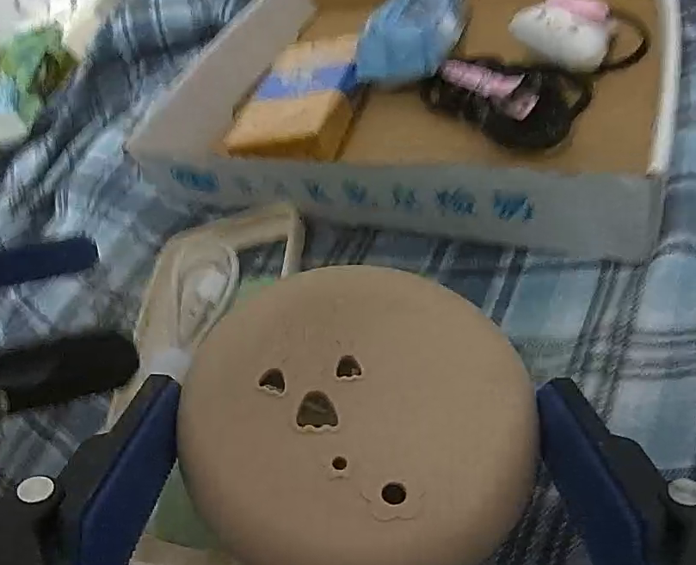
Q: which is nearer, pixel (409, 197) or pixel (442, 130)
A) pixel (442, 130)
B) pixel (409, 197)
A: B) pixel (409, 197)
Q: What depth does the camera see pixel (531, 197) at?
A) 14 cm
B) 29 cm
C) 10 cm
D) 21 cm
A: A) 14 cm
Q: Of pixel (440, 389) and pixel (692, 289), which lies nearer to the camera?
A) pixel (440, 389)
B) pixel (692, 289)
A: A) pixel (440, 389)
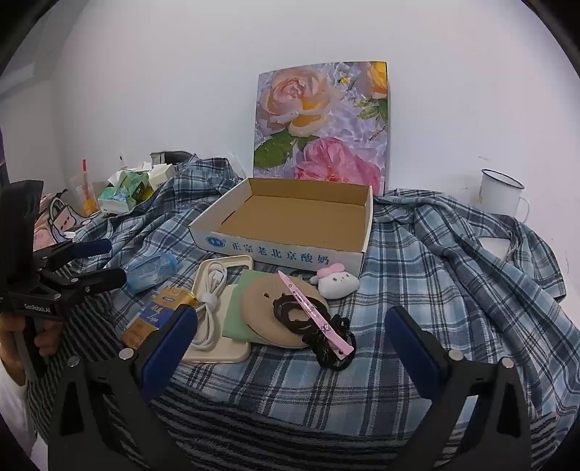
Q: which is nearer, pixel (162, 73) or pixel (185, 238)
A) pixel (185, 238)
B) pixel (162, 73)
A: A) pixel (185, 238)
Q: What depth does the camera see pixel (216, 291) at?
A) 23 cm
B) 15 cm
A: A) 23 cm
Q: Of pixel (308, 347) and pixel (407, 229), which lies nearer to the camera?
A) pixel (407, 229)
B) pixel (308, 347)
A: B) pixel (308, 347)
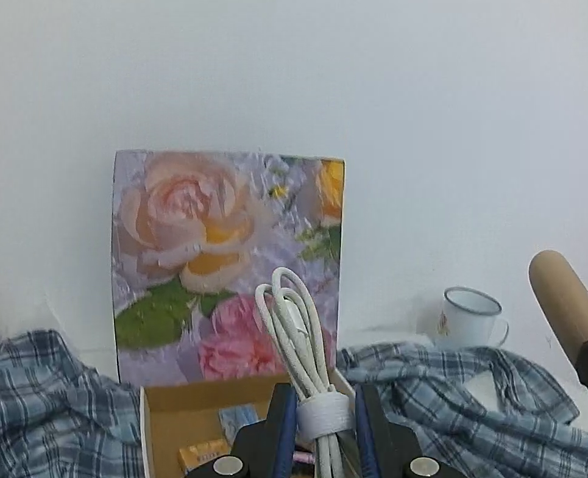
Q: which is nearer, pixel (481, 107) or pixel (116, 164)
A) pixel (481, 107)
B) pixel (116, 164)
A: B) pixel (116, 164)
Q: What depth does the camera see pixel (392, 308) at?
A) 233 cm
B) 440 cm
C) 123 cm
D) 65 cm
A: D) 65 cm
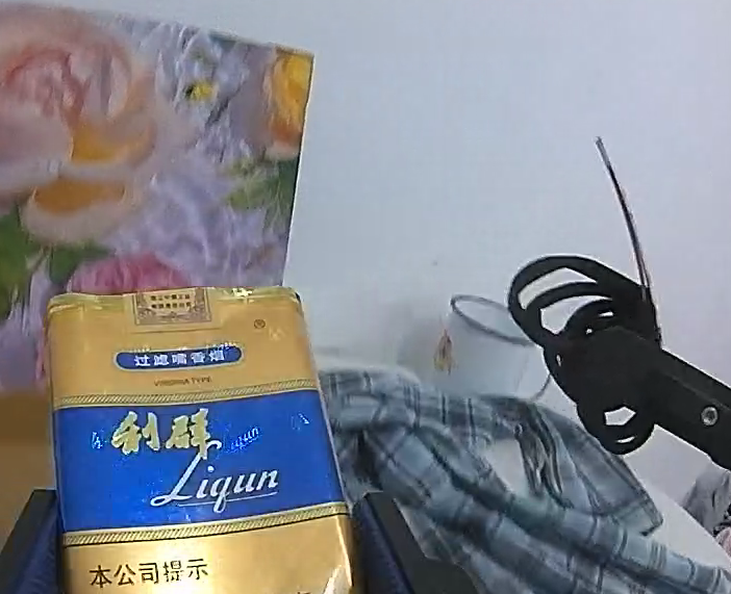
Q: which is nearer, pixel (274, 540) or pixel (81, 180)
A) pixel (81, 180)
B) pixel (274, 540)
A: B) pixel (274, 540)
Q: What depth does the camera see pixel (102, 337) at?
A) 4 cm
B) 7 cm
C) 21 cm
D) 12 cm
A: D) 12 cm
